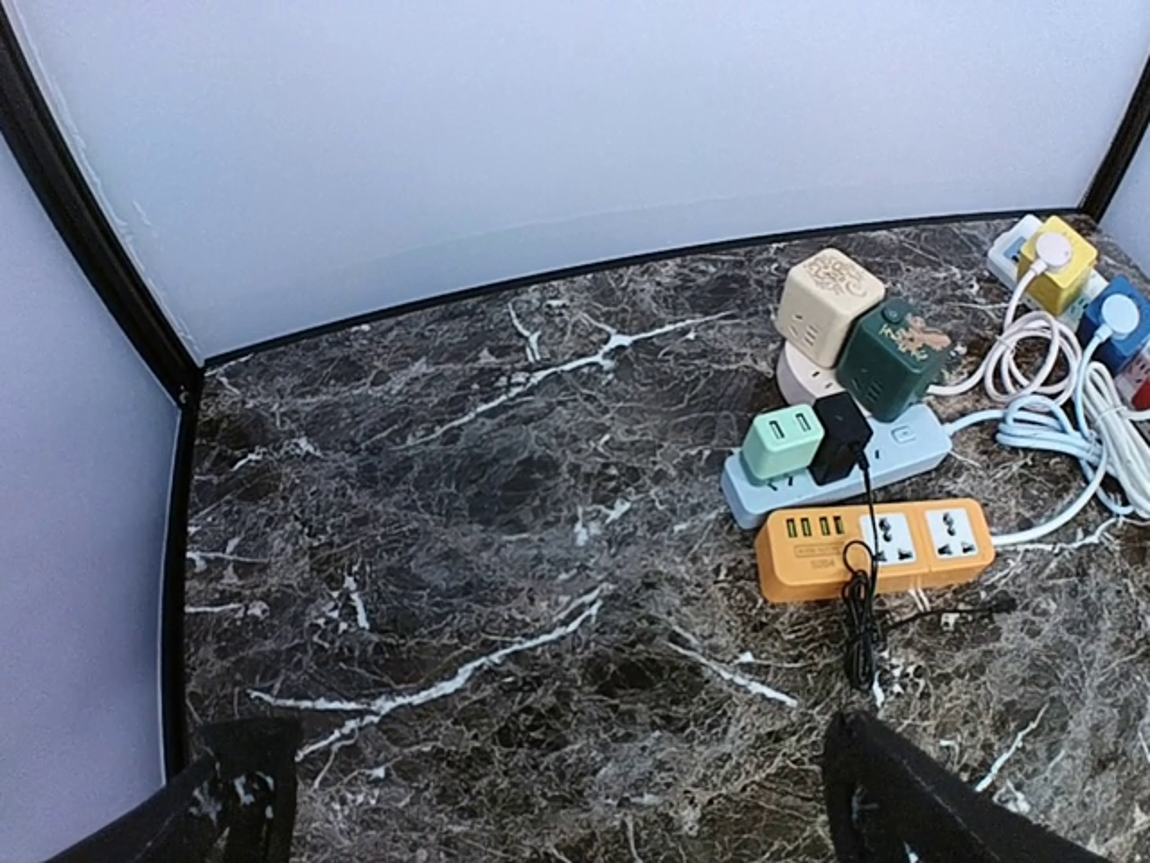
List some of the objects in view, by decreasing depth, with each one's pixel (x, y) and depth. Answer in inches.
white cable: [1001, 380]; 17.5 in
yellow cube adapter: [1053, 292]; 16.7 in
white round power strip: [798, 380]; 16.3 in
light blue power strip: [915, 443]; 15.0 in
beige cube: [823, 295]; 14.9 in
dark green cube: [892, 355]; 13.8 in
mint green charger: [778, 443]; 13.1 in
orange power strip: [938, 543]; 13.1 in
black power adapter: [847, 430]; 13.0 in
black cable: [863, 640]; 12.2 in

